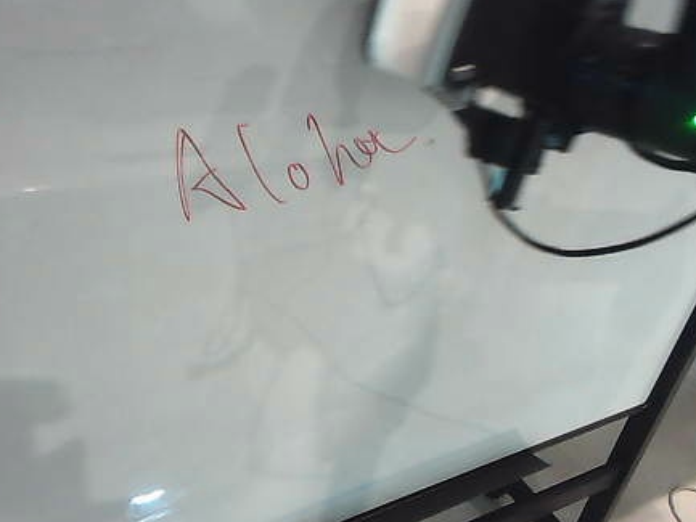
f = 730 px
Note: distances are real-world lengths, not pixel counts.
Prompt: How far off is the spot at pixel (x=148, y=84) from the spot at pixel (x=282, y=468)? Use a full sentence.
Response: The estimated distance from the spot at pixel (x=148, y=84) to the spot at pixel (x=282, y=468) is 42.0 centimetres.

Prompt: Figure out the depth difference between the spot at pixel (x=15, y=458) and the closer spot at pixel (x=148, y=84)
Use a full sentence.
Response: The spot at pixel (x=15, y=458) sits deeper in the scene than the spot at pixel (x=148, y=84), by 9.9 centimetres.

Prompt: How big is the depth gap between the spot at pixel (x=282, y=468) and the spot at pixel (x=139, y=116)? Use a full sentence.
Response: The spot at pixel (x=282, y=468) sits deeper in the scene than the spot at pixel (x=139, y=116), by 26.5 centimetres.

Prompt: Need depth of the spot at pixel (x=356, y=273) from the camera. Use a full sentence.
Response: The spot at pixel (x=356, y=273) sits 62.5 centimetres from the camera.

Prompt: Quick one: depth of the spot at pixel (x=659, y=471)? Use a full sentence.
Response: The photo places the spot at pixel (x=659, y=471) at a depth of 178.8 centimetres.

